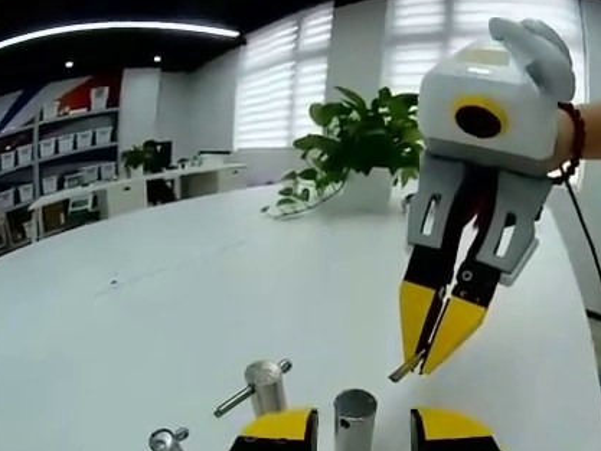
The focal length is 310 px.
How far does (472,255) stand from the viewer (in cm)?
14.3

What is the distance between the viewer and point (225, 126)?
4569mm

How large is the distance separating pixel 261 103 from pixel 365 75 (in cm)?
169.5

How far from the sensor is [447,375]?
0.208m

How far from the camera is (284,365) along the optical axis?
5.93 inches

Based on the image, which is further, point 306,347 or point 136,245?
point 136,245

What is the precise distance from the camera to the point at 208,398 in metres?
0.198

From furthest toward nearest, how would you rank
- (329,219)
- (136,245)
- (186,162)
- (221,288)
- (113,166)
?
(113,166)
(186,162)
(329,219)
(136,245)
(221,288)

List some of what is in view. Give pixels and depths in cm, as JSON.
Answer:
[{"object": "green plant", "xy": [353, 141], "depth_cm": 76.1}]

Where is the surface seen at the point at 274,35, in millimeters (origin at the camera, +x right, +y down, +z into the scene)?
(-476, -2624, 3609)

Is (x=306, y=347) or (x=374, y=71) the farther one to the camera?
(x=374, y=71)

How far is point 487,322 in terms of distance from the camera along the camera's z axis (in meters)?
0.282

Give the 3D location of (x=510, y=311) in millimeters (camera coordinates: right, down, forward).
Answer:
(257, 100, 299)

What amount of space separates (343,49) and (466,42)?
49.66 inches

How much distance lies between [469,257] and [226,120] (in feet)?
15.998

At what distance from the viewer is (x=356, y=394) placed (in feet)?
0.405

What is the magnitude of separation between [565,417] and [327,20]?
378.4 centimetres

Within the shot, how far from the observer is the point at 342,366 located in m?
0.232
